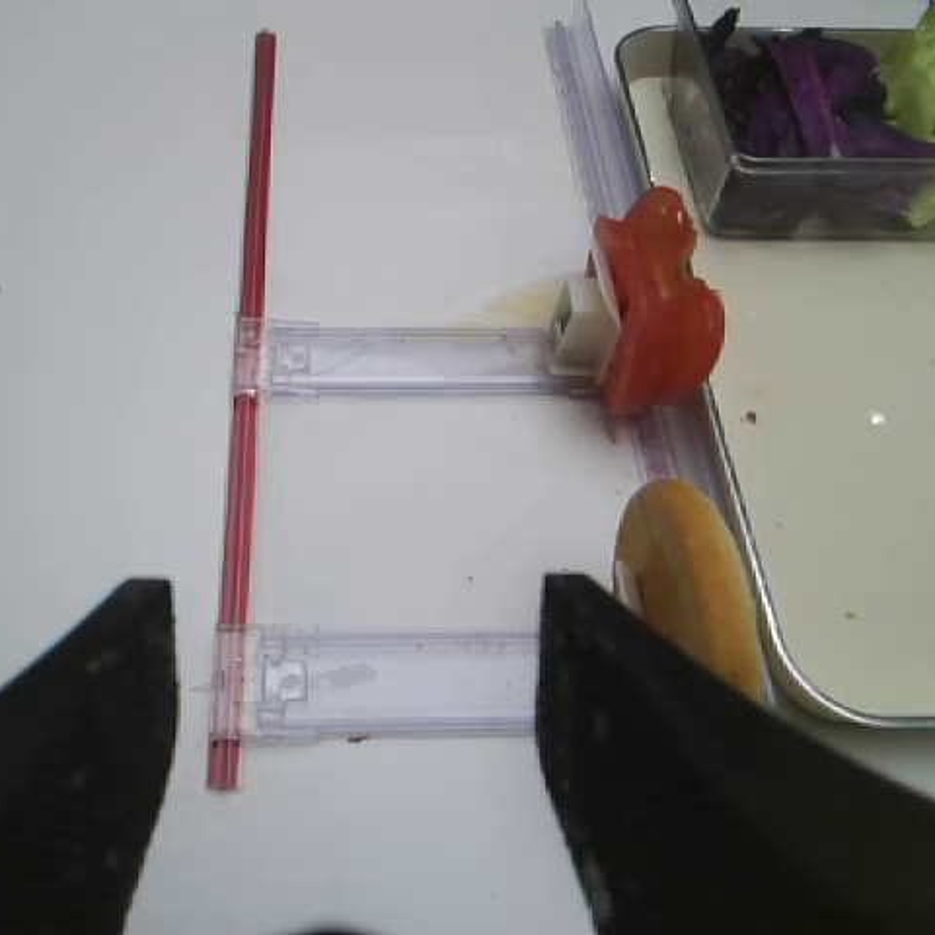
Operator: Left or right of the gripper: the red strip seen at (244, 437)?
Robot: Left
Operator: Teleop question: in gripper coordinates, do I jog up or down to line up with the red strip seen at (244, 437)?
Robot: Down
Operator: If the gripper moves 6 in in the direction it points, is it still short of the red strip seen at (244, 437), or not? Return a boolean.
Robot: True
